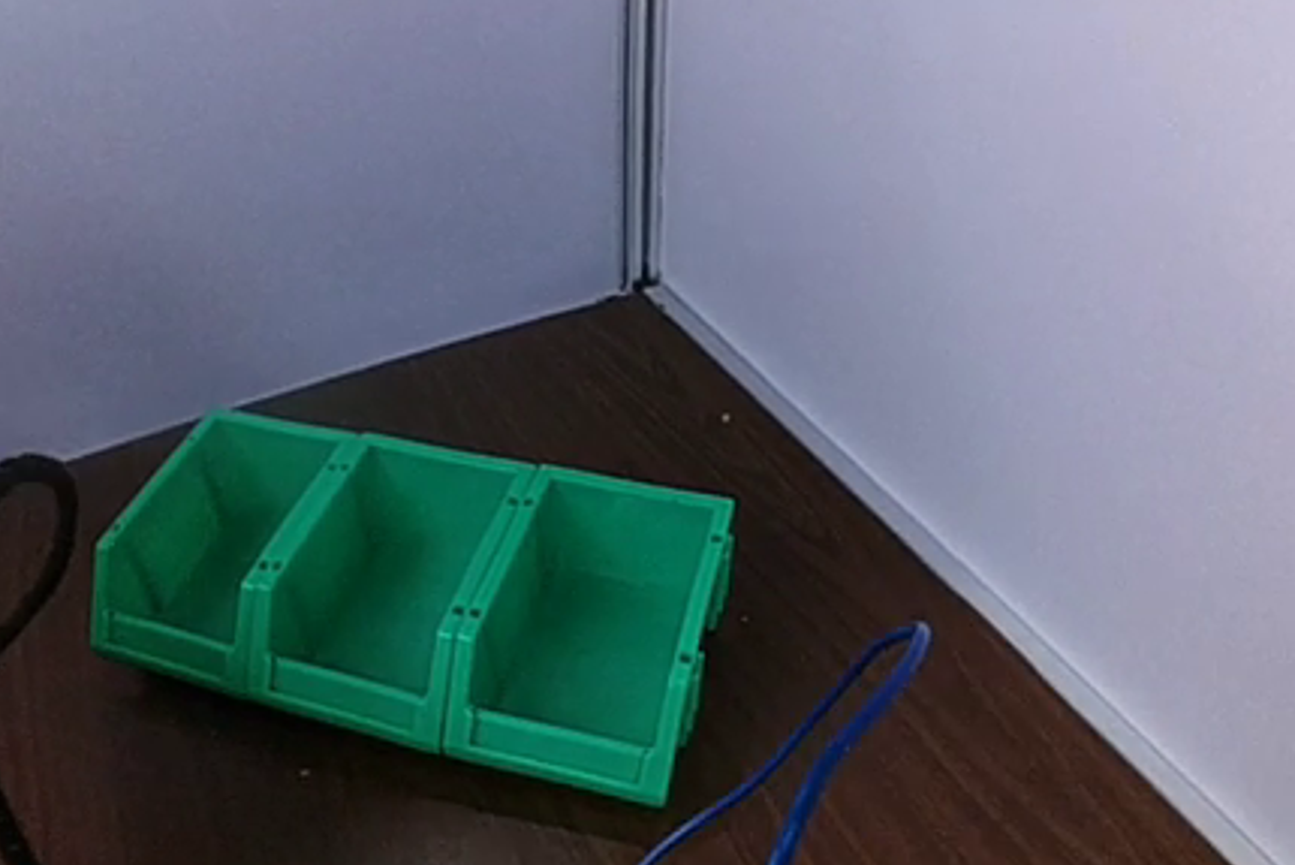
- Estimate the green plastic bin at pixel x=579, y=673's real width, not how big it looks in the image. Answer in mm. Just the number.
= 121
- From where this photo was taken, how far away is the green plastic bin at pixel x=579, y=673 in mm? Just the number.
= 585
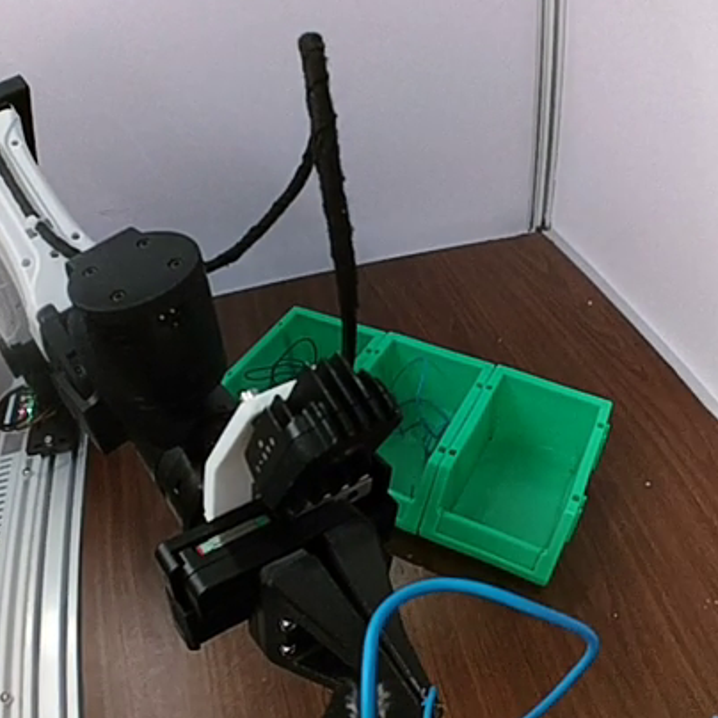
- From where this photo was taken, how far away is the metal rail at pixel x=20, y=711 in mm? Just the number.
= 418
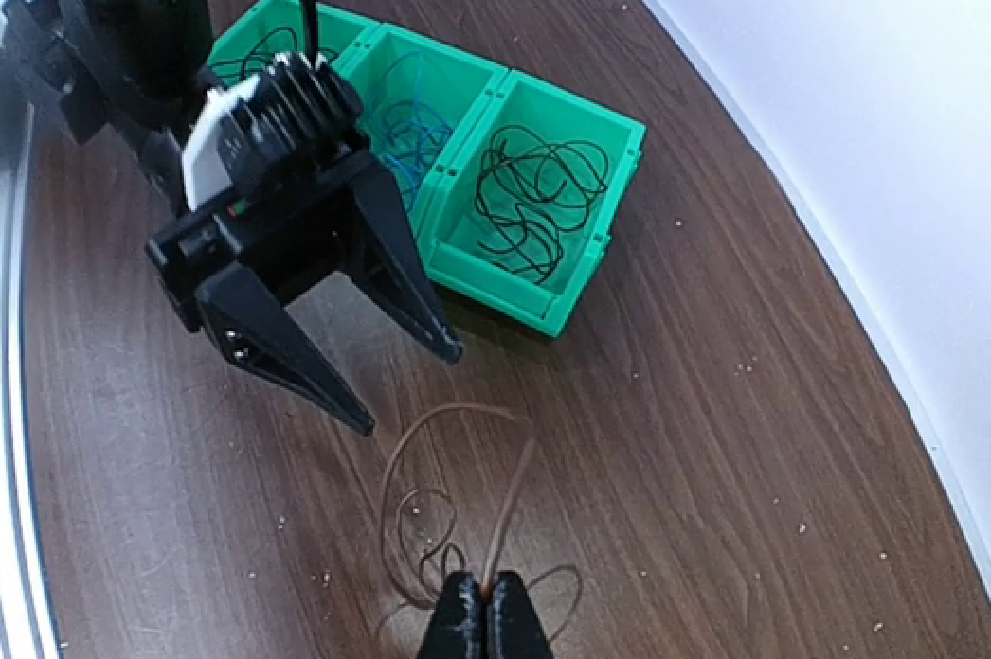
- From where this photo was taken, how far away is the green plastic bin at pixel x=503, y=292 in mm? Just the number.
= 456
